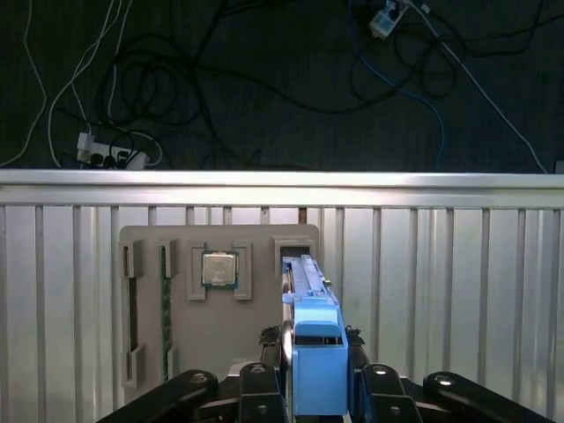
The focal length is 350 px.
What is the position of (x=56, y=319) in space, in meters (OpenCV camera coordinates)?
(-0.239, 0.110, 0.366)

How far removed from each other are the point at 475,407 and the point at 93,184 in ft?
1.239

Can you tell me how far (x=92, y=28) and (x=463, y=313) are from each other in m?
1.362

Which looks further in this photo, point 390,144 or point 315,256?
point 390,144

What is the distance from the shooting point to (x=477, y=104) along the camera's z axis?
46.65 inches

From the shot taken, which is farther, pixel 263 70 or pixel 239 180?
pixel 263 70

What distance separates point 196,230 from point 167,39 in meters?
1.038

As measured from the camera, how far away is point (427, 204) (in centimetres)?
37.1

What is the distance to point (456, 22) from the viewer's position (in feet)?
3.842

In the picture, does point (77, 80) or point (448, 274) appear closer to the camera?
point (448, 274)

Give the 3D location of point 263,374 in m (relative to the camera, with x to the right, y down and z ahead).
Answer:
(-0.006, 0.049, 0.108)

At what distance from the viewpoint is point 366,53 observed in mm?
1168

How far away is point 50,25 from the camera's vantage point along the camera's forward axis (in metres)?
1.165

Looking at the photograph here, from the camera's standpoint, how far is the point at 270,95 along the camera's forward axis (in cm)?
116.1

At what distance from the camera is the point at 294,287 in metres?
0.180

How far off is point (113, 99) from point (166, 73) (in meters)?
0.202

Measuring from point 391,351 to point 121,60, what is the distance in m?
1.223

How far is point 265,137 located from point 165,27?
1.622 feet

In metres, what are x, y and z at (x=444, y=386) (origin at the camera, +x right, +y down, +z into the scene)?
(0.048, 0.050, 0.101)

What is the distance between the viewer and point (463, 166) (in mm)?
1193

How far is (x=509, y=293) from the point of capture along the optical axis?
1.235ft
